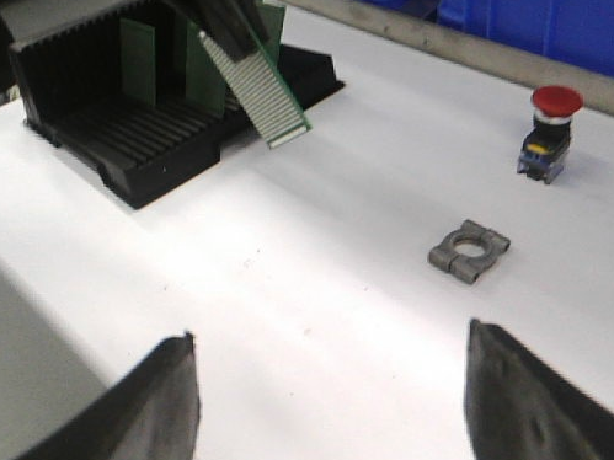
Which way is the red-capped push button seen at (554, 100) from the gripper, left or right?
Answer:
right
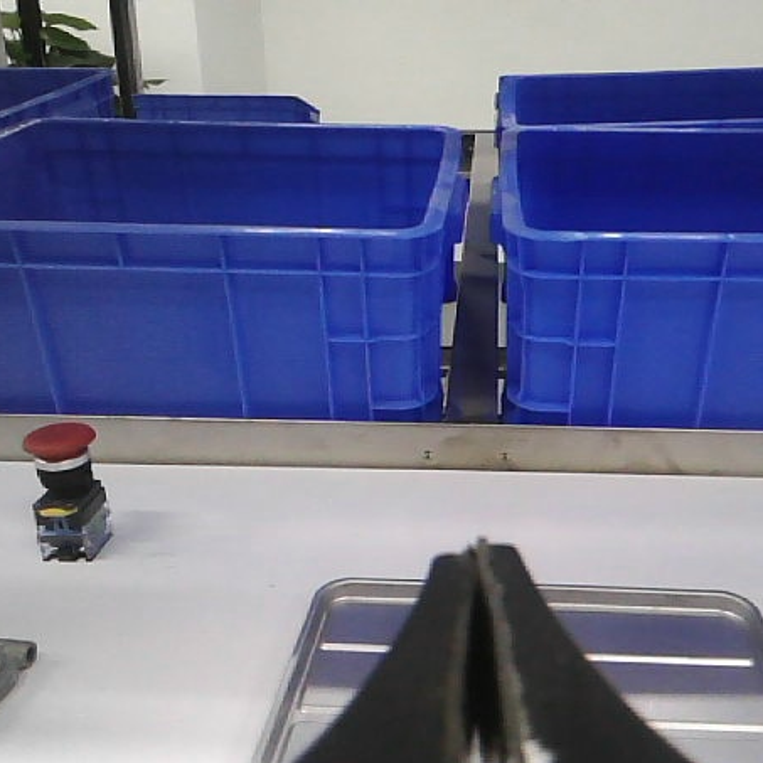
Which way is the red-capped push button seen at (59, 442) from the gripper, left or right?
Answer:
left
